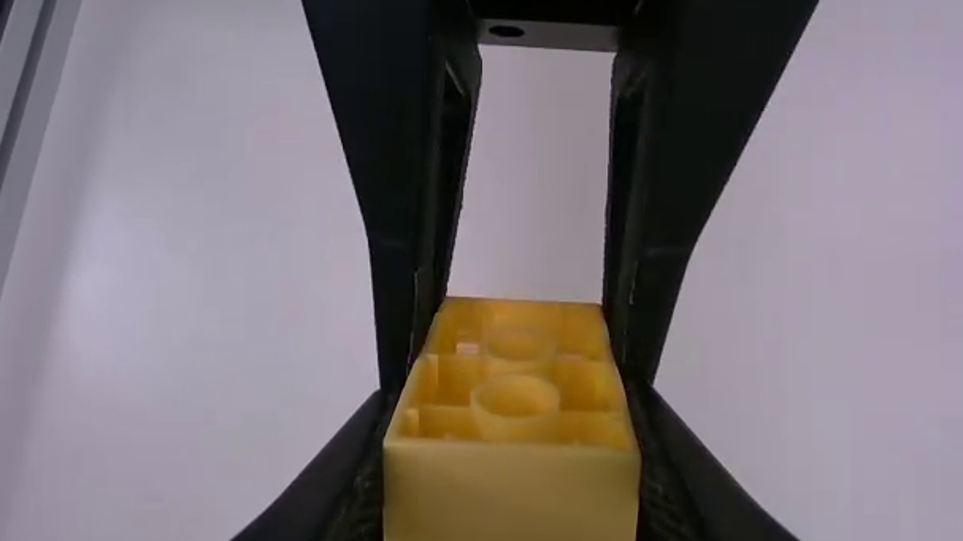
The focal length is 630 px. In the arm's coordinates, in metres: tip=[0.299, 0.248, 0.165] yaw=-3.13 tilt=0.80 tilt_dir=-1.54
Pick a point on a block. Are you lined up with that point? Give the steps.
Block: pixel (511, 505)
Going straight down, the gripper lands at: (514, 421)
Gap right in the picture ≈ 0.000 m
Gap up in the picture ≈ -0.010 m
Picture right, in the arm's axes = (cos(yaw), sin(yaw)) = (cos(-3.13), sin(-3.13)) = (-1.000, -0.012)
Picture up, in the arm's axes = (-sin(yaw), cos(yaw)) = (0.012, -1.000)
Move = gap right × picture right + gap up × picture up = 0.000 × (-1.000, -0.012) + (-0.010) × (0.012, -1.000) = (0.000, 0.010) m
Goal = tip + move = (0.299, 0.248) + (0.000, 0.010) = (0.299, 0.258) m
Distance to move = √(0.000² + 0.010²) = 0.010 m
Lined up (within 0.02 m)? 0.010 < 0.02, so yes
